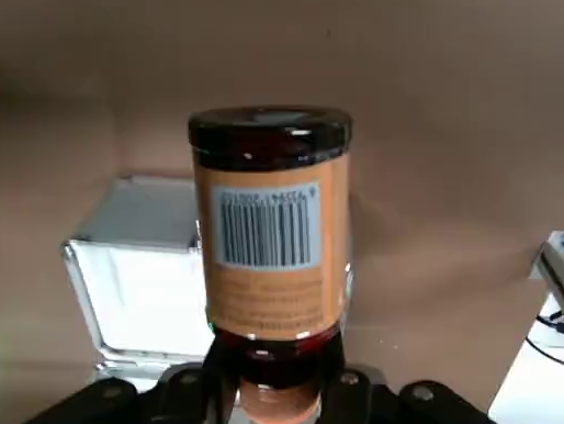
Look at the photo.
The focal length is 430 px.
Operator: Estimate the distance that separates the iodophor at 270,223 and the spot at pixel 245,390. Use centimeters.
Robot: 5.6 centimetres
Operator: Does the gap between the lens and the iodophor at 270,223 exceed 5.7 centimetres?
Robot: Yes
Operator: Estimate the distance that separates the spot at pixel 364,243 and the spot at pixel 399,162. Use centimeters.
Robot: 11.1 centimetres
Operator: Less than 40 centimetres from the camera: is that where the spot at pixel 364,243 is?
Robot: No
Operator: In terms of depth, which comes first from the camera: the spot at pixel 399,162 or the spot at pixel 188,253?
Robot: The spot at pixel 188,253
